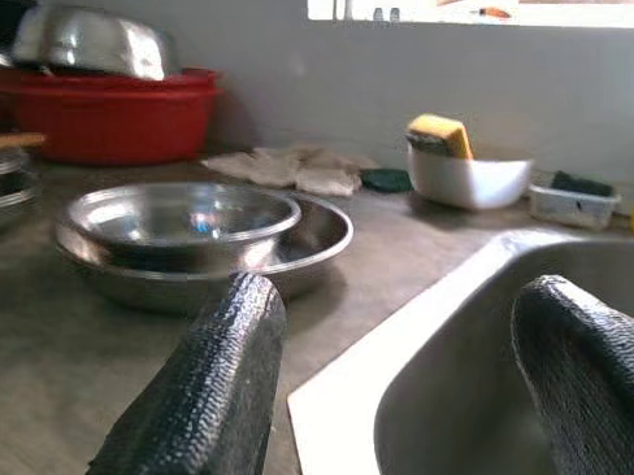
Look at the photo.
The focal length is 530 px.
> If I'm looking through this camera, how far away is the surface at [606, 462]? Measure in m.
~0.065 m
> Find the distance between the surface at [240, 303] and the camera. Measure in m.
~0.085 m
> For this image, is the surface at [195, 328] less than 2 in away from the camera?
no
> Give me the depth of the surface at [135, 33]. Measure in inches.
~26.8 in
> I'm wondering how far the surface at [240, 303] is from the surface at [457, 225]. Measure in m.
~0.439 m
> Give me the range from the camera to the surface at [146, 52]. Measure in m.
~0.678 m
